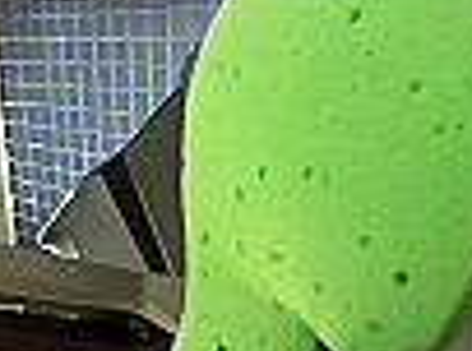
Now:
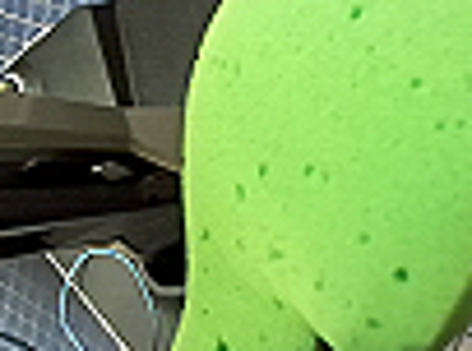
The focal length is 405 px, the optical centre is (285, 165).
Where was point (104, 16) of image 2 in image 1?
[115, 174]
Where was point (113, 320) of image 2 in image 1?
out of view
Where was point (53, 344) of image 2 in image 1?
out of view
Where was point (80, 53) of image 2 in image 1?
[103, 218]
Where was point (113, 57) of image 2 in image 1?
[133, 216]
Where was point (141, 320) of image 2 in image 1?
out of view
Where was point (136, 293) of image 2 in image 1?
out of view
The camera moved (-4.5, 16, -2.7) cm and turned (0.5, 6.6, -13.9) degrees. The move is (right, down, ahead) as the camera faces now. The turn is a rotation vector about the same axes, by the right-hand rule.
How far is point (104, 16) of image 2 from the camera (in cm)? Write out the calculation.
In image 1: (115, 174)
Lens distortion: small
With the camera's turn undone = (115, 174) rotated by (-0.5, -6.6, 13.9) degrees = (60, 129)
Parallax in y = 129 - 16 = 113 px
Pixels from centre = 129 - 165 = -36 px
Depth = (focal length * move down - pixels from centre * move ahead) / parallax = (405 * 16 - (-36) * (-2.7)) / 113 = (6480 - 97.2) / 113 = 6382.8 / 113 = 56.5 cm
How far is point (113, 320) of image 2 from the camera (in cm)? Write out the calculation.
In image 1: out of view, so can't triangulate
Estimated depth: about 50.9 cm
